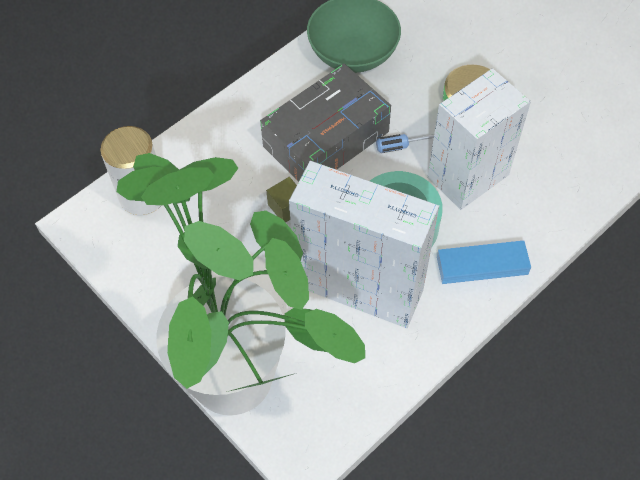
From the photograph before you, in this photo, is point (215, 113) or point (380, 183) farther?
point (215, 113)

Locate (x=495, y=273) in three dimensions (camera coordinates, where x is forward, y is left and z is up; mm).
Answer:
(1197, -228, -44)

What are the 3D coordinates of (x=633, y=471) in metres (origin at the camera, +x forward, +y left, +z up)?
(1.738, -0.592, -0.437)

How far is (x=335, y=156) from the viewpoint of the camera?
1.27 meters

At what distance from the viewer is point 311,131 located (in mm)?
1252

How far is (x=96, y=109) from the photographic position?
218.1 centimetres

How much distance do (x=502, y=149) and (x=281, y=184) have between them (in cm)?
29.6

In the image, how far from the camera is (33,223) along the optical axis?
202.7 cm

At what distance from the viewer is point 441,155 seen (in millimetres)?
1217

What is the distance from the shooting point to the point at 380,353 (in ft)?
3.80

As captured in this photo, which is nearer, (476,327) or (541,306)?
(476,327)

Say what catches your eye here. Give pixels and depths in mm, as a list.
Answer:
- box [326, 123]: 1259 mm

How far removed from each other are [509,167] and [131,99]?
1191 millimetres

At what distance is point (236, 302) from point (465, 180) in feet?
1.17

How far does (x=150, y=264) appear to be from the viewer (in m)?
1.23

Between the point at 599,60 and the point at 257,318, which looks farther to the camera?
the point at 599,60

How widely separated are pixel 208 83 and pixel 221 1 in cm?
26.7

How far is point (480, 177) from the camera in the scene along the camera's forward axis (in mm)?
1221
